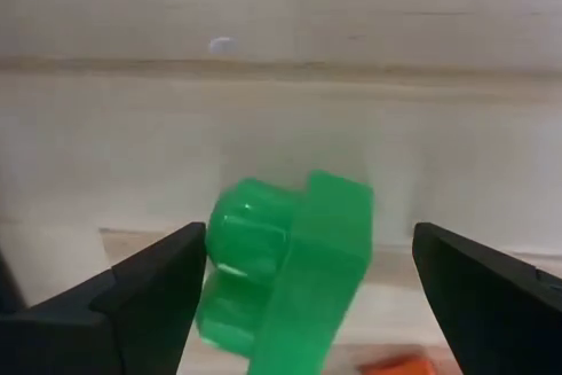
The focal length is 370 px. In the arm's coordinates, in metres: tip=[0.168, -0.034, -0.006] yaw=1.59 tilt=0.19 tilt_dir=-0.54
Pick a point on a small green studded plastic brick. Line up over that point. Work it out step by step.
Small green studded plastic brick: at (268, 329)
Where the gripper would land: (312, 236)
Offset right in the picture ≈ -0.010 m
Offset up in the picture ≈ -0.007 m
Picture right, in the arm's axes = (cos(yaw), sin(yaw)) = (cos(1.59), sin(1.59)) = (-0.019, 1.000)
Picture up, in the arm's axes = (-sin(yaw), cos(yaw)) = (-1.000, -0.019)
Move = offset right × picture right + offset up × picture up = -0.010 × (-0.019, 1.000) + (-0.007) × (-1.000, -0.019) = (0.007, -0.010) m
Target = tip + move = (0.168, -0.034) + (0.007, -0.010) = (0.175, -0.044) m
Length of the move = √(0.007² + (-0.010)²) = 0.012 m
Already lined up (within 0.02 m)? 0.012 < 0.02, so yes
